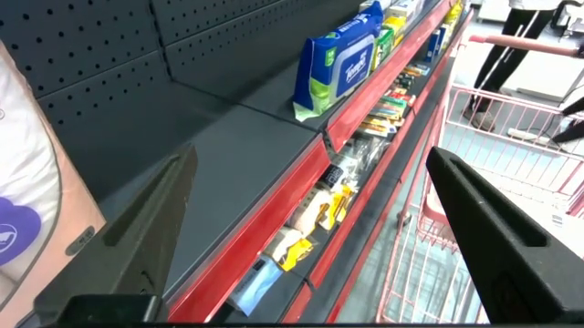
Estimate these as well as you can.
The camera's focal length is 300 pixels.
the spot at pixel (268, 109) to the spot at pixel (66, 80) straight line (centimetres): 28.5
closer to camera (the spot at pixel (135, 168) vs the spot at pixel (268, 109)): spot at pixel (135, 168)
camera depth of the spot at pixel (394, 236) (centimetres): 135.1
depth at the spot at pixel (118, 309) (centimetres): 6.4
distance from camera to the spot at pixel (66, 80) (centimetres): 41.4
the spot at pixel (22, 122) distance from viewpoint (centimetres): 20.1
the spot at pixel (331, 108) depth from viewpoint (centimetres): 45.1
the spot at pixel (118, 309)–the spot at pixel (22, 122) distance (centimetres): 20.8
